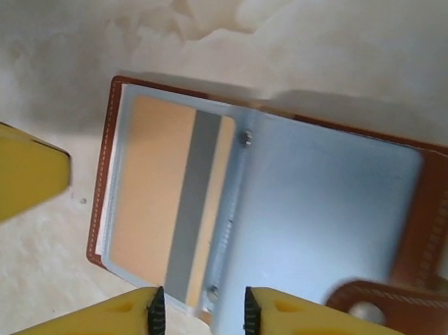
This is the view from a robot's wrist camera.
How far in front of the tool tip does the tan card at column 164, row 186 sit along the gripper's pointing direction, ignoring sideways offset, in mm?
I'd say 84 mm.
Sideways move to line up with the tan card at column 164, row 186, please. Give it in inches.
Probably 0.7 in left.
